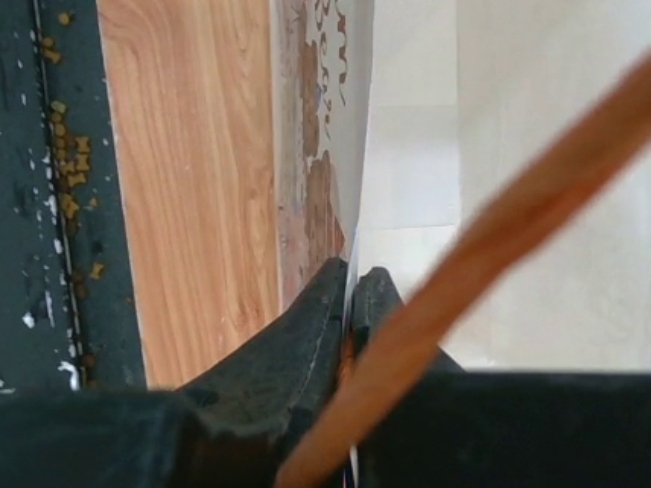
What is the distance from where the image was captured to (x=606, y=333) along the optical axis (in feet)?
1.042

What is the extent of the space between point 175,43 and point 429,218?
18.3cm

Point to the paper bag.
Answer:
[610, 216]

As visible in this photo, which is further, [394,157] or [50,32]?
[50,32]

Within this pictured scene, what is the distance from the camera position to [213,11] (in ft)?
1.289

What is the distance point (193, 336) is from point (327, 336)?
0.993ft

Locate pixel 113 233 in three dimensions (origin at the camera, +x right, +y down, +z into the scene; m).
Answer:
(-0.122, -0.007, 0.391)

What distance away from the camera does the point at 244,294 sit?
39.7 centimetres

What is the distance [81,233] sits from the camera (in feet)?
1.279

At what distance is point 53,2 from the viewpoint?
0.394 m

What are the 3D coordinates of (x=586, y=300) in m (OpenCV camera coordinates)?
(0.132, 0.028, 0.322)

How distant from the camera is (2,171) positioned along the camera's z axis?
37.3cm

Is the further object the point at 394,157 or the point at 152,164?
the point at 152,164

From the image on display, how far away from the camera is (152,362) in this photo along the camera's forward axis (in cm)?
38.8

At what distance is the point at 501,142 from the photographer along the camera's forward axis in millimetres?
347

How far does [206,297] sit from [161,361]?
0.043m

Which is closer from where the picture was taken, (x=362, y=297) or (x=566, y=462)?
(x=566, y=462)

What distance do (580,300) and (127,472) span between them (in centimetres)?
32.1
